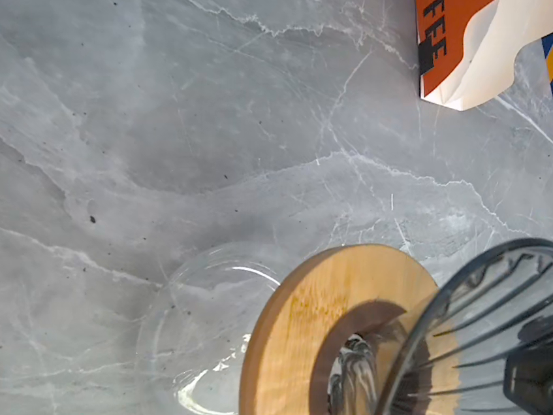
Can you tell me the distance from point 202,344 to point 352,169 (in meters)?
0.151

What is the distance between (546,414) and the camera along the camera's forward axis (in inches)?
5.03

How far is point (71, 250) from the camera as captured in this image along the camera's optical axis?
0.230 m

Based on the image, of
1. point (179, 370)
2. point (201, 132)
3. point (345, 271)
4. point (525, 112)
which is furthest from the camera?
point (525, 112)

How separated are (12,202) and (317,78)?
188 millimetres

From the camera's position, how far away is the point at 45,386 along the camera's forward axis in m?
0.217

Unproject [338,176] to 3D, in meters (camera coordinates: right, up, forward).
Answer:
(0.045, 0.019, 0.310)

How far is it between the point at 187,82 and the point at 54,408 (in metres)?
0.169

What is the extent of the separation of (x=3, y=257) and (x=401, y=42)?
0.294 metres

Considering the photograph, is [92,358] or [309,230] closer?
[92,358]

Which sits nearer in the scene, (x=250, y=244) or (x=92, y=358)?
(x=92, y=358)

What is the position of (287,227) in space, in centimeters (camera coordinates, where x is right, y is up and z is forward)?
(0.9, -1.3, 28.6)

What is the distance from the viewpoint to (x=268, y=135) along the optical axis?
28.7cm

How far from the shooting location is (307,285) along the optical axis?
14.6 cm

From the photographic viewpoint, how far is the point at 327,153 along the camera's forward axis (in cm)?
30.7

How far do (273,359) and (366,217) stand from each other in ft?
0.644

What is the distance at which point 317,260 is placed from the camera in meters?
0.152

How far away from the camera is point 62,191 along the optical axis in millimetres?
231

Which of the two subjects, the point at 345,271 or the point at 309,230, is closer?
the point at 345,271

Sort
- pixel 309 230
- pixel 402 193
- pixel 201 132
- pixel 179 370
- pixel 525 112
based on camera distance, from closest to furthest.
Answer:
1. pixel 179 370
2. pixel 201 132
3. pixel 309 230
4. pixel 402 193
5. pixel 525 112

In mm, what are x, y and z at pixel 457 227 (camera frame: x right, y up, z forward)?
(159, -16, 365)

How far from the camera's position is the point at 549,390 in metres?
0.129

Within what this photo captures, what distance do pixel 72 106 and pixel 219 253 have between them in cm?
9.7
